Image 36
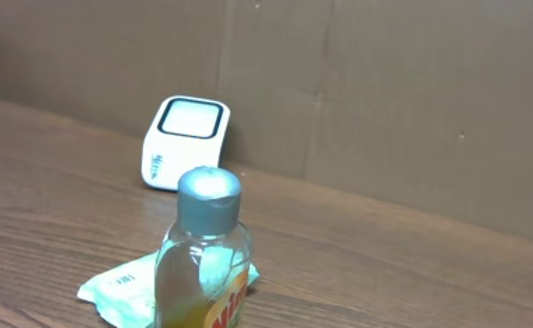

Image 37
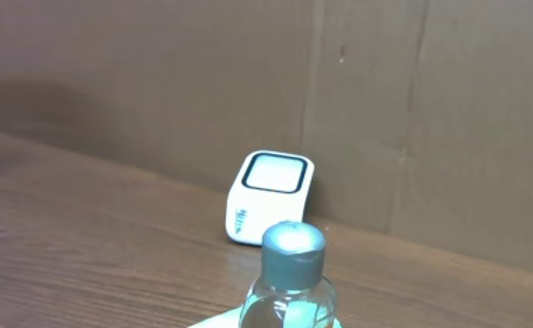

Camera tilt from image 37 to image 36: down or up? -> down
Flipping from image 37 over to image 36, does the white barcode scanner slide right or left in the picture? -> left
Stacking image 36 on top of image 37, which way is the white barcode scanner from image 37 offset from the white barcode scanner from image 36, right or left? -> right
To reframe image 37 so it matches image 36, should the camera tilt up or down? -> down
